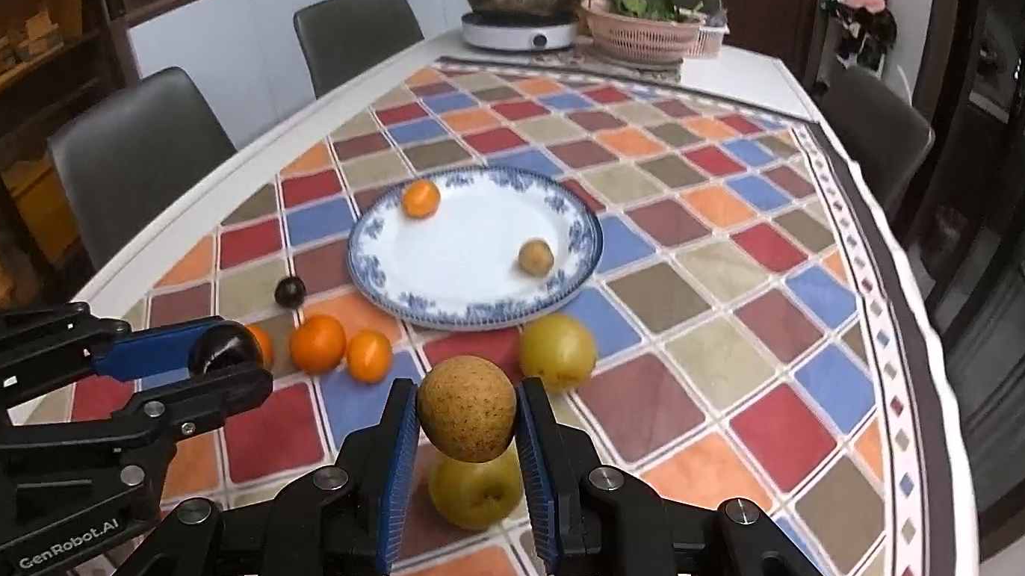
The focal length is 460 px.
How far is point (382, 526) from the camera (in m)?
0.069
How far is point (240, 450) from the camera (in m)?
0.259
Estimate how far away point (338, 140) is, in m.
0.586
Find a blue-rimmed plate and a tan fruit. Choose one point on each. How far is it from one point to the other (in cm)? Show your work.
Blue-rimmed plate: at (444, 270), depth ≈ 37.4 cm
Tan fruit: at (465, 395), depth ≈ 10.3 cm
Gap across the image ≈ 3.2 cm
Depth gap = 37.4 - 10.3 = 27.1 cm
Distance = √(gap across the image² + depth gap²) = √(3.2² + 27.1²) = 27.3 cm
